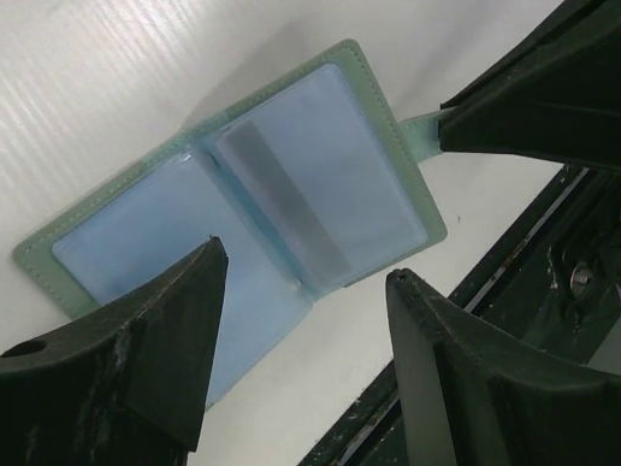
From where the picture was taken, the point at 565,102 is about 160 millimetres away.
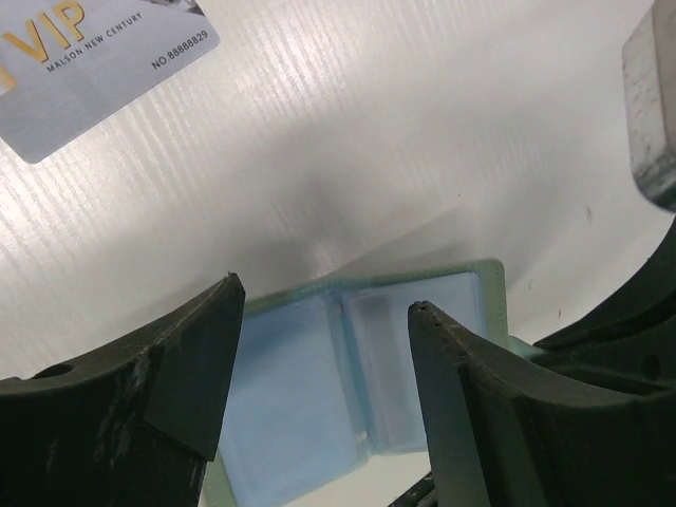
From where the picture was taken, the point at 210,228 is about 172 millimetres away.
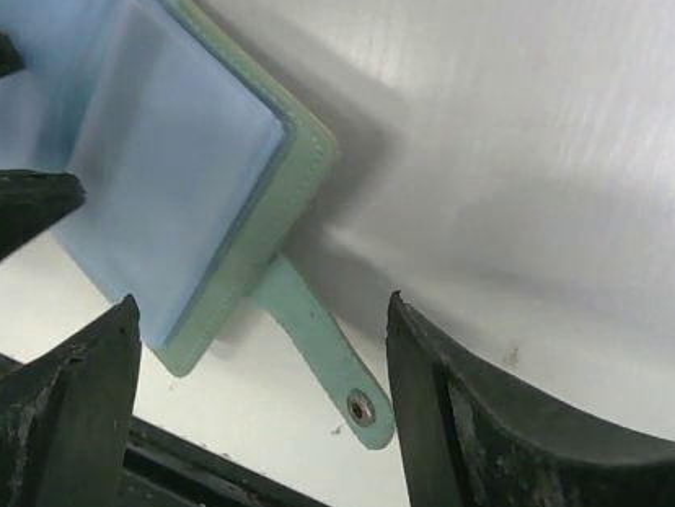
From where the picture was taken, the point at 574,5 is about 137 millimetres away.
